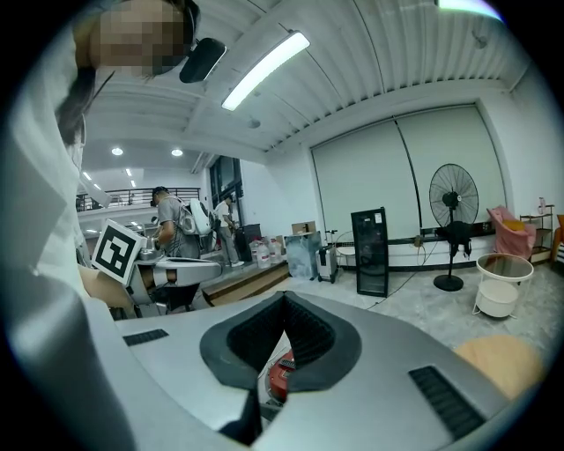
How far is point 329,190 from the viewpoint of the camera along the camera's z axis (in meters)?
2.54

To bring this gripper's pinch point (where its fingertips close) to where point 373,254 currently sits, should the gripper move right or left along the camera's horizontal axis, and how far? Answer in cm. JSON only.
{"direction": "right", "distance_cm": 101.6}

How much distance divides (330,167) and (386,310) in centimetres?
249.9

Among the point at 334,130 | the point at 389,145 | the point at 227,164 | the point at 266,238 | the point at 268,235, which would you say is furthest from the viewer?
the point at 227,164

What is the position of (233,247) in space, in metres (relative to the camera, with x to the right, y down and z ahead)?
(-1.122, 0.437, 2.744)

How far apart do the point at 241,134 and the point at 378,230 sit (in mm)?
2835

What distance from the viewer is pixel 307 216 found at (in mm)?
2726

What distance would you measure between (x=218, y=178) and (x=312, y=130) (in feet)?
17.25

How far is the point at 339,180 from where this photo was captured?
2374 millimetres

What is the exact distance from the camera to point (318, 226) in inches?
102.24

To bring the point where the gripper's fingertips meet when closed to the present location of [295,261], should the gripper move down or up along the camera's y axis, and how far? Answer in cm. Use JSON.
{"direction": "down", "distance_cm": 57.2}

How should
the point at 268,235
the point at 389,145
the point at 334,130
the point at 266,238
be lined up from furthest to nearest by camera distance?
the point at 268,235, the point at 266,238, the point at 334,130, the point at 389,145

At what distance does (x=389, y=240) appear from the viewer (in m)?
1.96

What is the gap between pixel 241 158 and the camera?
2765 millimetres

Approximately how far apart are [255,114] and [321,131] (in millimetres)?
1245

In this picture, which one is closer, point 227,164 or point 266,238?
point 266,238

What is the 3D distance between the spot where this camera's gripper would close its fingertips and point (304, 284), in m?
2.19

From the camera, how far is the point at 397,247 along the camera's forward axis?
71.24 inches

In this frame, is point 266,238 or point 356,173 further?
point 266,238

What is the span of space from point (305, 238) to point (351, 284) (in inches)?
40.28

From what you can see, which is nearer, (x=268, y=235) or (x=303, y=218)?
(x=303, y=218)

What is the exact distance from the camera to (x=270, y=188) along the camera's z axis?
3.28m

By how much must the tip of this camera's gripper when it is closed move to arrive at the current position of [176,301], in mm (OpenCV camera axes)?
(-165, 66, 53)

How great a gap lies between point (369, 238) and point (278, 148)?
2.69m

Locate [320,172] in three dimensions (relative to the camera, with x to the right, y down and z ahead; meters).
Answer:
(0.736, -1.142, 2.599)

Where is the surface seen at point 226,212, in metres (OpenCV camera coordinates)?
(-1.250, -0.302, 2.669)

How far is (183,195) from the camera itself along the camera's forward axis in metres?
5.98
